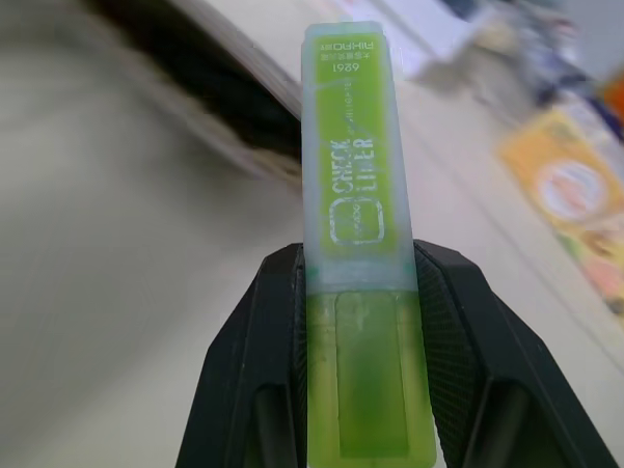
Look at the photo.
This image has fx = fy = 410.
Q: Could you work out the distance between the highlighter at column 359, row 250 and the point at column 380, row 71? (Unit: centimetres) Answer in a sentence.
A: In the real scene, the highlighter at column 359, row 250 and the point at column 380, row 71 are separated by 5.1 cm, point to point.
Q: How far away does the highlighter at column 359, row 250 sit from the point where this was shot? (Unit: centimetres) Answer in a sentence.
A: The camera is separated from the highlighter at column 359, row 250 by 8.8 cm.
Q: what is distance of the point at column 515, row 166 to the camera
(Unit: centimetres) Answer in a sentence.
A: The distance from the camera to the point at column 515, row 166 is 33.4 cm.
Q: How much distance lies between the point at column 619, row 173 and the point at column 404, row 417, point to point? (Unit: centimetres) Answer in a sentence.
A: Between the point at column 619, row 173 and the point at column 404, row 417, the distance is 30.5 cm.
